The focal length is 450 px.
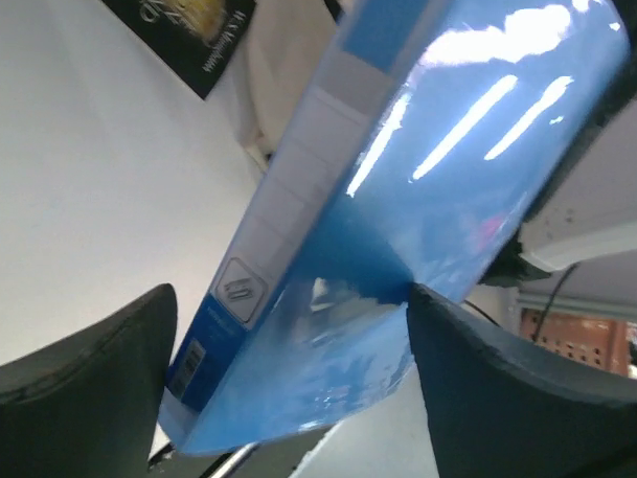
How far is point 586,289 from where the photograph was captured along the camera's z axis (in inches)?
35.21

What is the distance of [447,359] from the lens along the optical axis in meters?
0.11

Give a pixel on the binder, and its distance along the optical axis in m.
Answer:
[394,192], 0.113 m

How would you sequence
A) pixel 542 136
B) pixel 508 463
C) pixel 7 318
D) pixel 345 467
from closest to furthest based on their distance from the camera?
pixel 508 463, pixel 542 136, pixel 7 318, pixel 345 467

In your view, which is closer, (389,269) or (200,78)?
(389,269)

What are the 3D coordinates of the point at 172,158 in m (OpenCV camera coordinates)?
(-0.110, -0.061, 0.332)

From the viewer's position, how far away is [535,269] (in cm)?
54.4

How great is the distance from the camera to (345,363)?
147 mm

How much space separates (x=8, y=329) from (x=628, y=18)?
1.081 ft

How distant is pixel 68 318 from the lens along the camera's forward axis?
28.2 centimetres

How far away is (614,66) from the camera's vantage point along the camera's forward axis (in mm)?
154

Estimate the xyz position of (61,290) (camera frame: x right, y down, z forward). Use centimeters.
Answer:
(-16.4, 3.3, 27.7)

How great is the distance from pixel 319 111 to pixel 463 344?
0.195 feet

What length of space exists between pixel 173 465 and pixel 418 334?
29.6cm

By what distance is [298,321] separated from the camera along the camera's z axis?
4.64 inches

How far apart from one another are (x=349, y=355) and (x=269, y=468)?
0.34 m

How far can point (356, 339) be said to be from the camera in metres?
0.14

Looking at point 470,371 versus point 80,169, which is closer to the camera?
point 470,371
